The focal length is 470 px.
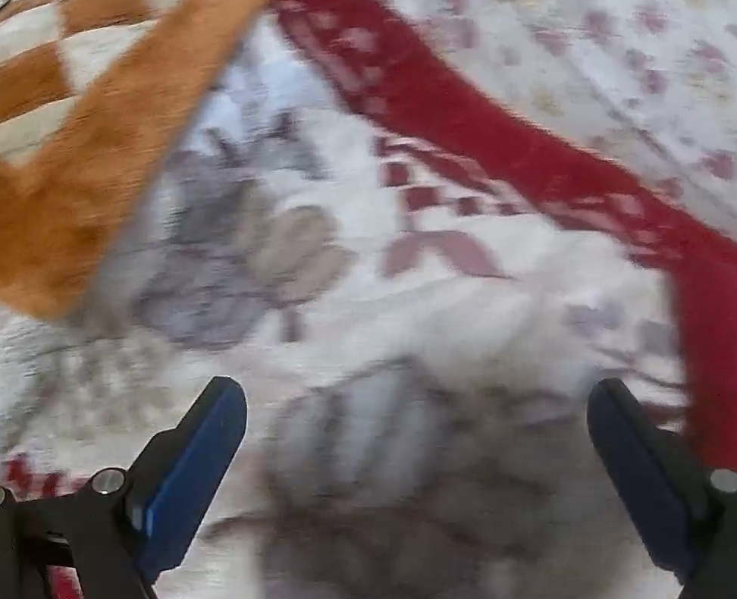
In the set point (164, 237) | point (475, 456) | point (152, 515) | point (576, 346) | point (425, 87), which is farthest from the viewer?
point (425, 87)

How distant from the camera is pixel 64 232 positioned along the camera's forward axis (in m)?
0.18

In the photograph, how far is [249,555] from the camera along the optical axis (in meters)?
0.15

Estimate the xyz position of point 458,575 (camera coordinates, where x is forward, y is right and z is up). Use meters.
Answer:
(0.138, 0.028, -0.096)

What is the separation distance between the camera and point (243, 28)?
265mm

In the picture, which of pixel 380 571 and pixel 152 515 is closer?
pixel 152 515

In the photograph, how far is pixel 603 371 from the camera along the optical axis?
205 mm

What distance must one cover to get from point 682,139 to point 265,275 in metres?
0.35

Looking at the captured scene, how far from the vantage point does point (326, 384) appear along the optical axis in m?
0.21

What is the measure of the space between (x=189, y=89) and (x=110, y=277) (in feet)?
0.38

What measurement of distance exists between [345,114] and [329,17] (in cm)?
8.6

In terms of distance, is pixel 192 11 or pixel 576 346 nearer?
pixel 576 346

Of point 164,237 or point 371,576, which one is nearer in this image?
point 371,576

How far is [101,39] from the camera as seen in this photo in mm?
222

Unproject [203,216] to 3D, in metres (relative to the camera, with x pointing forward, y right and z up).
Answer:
(0.241, -0.091, 0.043)

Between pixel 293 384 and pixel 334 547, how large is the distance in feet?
0.25

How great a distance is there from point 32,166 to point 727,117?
488mm

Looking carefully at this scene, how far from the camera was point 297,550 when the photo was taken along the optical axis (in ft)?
0.51

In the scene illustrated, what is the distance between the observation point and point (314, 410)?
199 mm

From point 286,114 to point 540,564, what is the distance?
277mm

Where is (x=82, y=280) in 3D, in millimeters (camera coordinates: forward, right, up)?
(181, -129, 5)

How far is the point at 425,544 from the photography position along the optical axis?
0.488 feet

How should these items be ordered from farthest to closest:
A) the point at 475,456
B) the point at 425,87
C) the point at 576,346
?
the point at 425,87, the point at 576,346, the point at 475,456
